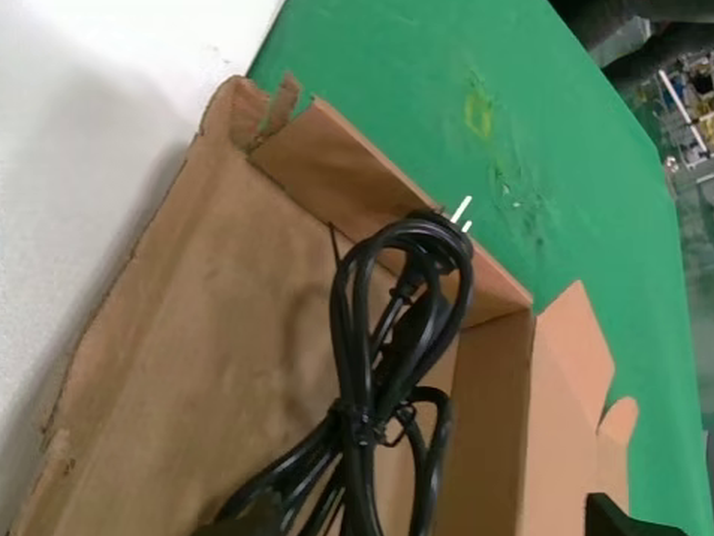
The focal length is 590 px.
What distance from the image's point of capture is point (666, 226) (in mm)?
727

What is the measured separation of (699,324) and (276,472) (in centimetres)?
337.3

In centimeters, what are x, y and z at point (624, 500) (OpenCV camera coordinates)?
(21.1, 18.4, 44.3)

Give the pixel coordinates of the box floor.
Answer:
[196,387]

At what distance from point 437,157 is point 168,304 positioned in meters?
0.243

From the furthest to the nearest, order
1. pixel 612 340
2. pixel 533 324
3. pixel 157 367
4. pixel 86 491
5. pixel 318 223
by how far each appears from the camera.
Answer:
1. pixel 612 340
2. pixel 533 324
3. pixel 318 223
4. pixel 157 367
5. pixel 86 491

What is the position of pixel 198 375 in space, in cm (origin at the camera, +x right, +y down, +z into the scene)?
(-6.3, 4.3, 23.7)

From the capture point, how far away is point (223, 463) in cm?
23.3

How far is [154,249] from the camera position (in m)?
0.207

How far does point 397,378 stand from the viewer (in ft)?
0.752

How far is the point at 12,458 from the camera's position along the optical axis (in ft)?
0.629

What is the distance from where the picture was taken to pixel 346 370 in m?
0.225

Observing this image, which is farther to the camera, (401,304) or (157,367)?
(401,304)

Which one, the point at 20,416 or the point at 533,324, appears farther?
the point at 533,324

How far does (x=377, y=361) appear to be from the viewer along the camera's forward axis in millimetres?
241

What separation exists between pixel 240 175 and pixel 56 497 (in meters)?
0.161

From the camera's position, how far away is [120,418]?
0.692 feet

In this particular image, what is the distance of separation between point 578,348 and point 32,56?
34.0cm
